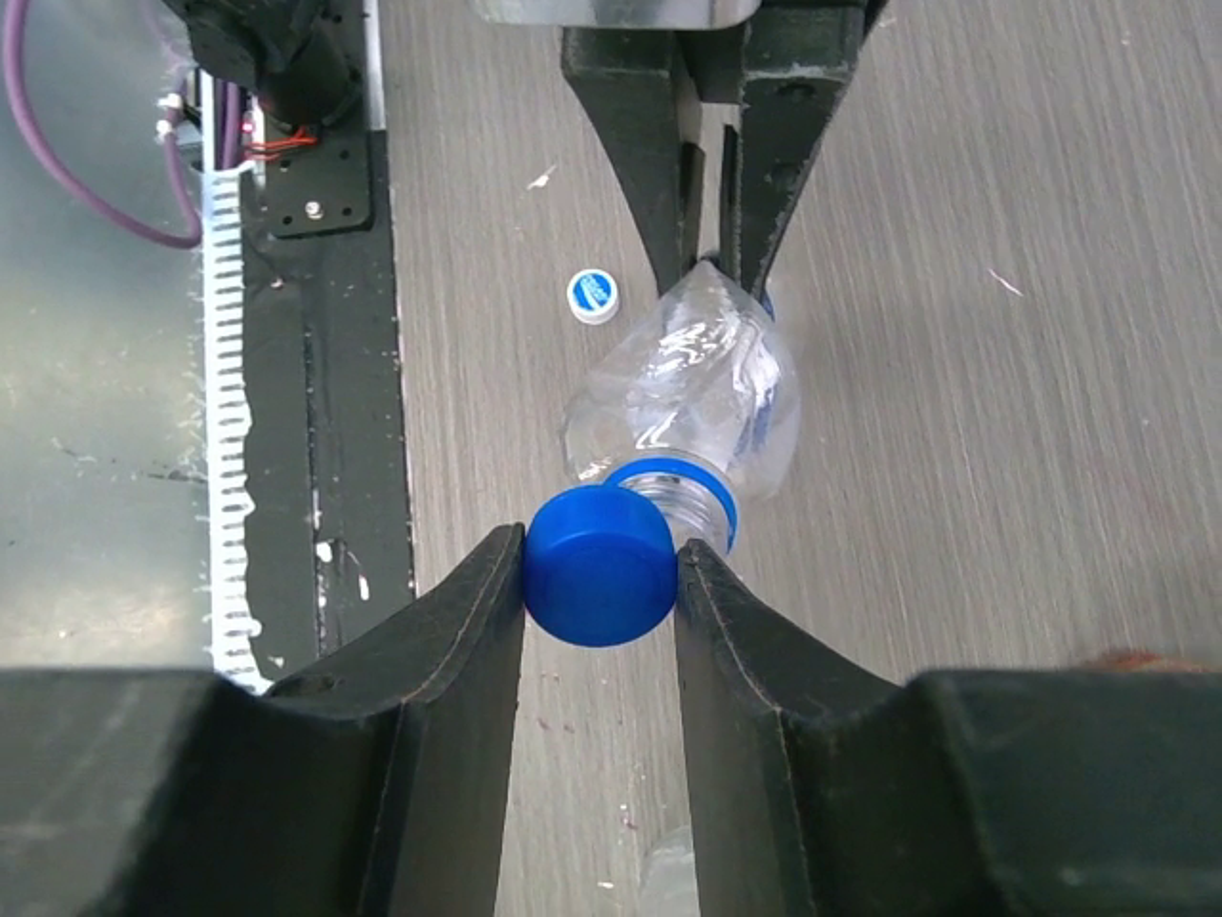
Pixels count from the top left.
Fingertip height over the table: 293 millimeters
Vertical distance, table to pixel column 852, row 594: 0 millimeters
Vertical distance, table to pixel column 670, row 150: 282 millimeters
